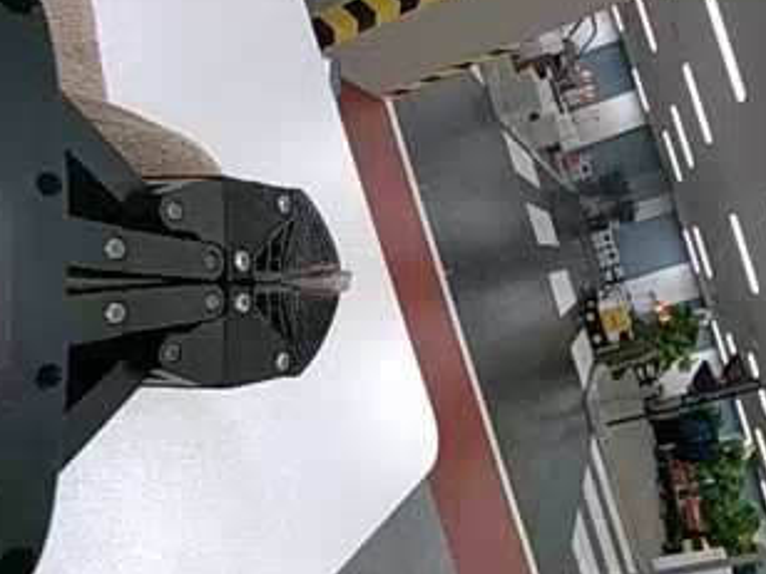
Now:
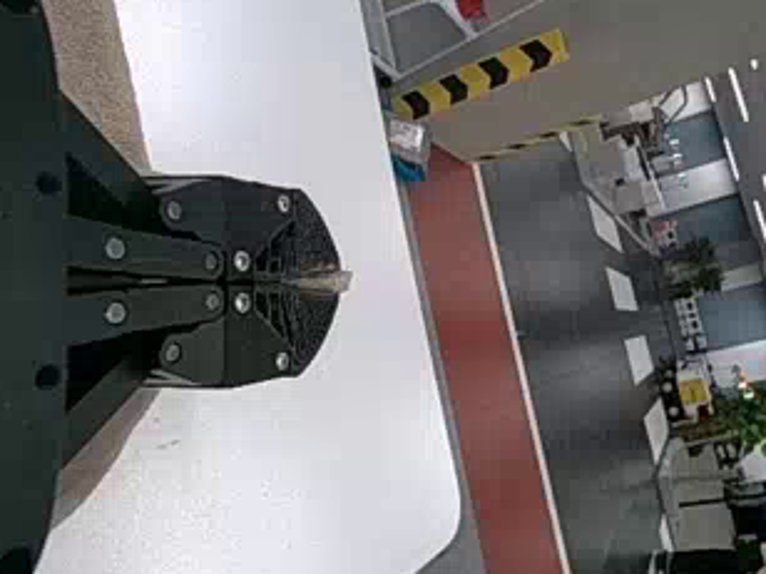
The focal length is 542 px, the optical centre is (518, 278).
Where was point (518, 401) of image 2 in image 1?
[452, 340]
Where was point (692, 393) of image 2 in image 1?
[613, 321]
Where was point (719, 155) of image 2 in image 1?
[629, 86]
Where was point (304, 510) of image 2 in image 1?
[292, 451]
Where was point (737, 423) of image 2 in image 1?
[655, 345]
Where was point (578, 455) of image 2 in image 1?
[512, 388]
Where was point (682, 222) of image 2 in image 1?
[596, 155]
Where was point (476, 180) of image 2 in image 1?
[390, 117]
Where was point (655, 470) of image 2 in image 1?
[583, 395]
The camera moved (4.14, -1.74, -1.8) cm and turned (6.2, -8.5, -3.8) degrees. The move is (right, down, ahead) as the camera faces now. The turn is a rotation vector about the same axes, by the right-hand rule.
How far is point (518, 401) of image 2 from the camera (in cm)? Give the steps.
Match in image 1: (452, 340)
Lens distortion: small
Corrected for the turn = (452, 340) rotated by (-6.2, 8.5, 3.8) degrees = (526, 398)
Parallax in x = 526 − 518 = 8 px, too small to triangulate
Depth by eye ≈ 291.7 cm
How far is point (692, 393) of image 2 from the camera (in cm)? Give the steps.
Match in image 1: (613, 321)
Lens distortion: small
Corrected for the turn = (613, 321) rotated by (-6.2, 8.5, 3.8) degrees = (696, 393)
Parallax in x = 696 − 692 = 4 px, too small to triangulate
Depth by eye ≈ 822.2 cm
